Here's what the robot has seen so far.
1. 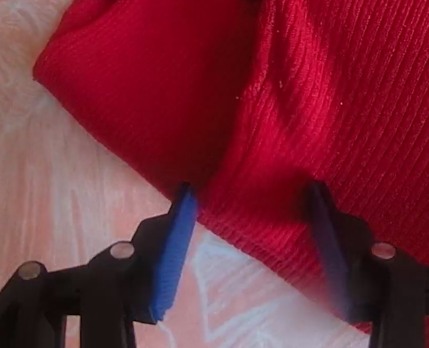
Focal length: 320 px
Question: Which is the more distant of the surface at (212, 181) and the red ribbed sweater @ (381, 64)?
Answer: surface at (212, 181)

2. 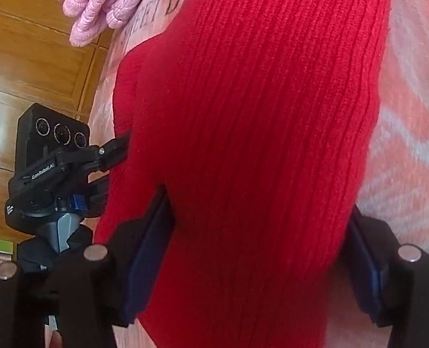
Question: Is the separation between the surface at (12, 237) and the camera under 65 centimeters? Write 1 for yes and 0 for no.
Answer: 0

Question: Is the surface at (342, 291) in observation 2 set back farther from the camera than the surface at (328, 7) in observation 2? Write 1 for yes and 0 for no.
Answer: 1

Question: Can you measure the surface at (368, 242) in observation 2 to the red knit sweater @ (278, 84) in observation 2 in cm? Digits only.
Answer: 5.3

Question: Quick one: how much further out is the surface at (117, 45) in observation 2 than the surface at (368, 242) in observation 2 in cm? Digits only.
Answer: 46.1

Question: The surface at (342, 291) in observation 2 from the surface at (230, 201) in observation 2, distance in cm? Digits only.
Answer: 5.5

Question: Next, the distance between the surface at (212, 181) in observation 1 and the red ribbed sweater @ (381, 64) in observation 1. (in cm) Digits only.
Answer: 7.4

